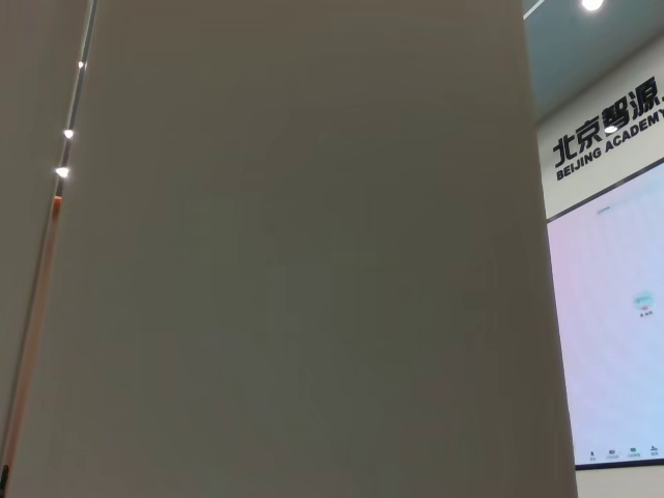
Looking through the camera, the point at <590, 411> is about 565 cm away.
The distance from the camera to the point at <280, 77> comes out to 49 cm.
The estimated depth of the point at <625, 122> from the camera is 524 cm.
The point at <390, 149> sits 51 cm from the camera.
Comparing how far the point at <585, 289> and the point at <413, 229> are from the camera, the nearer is the point at <413, 229>.
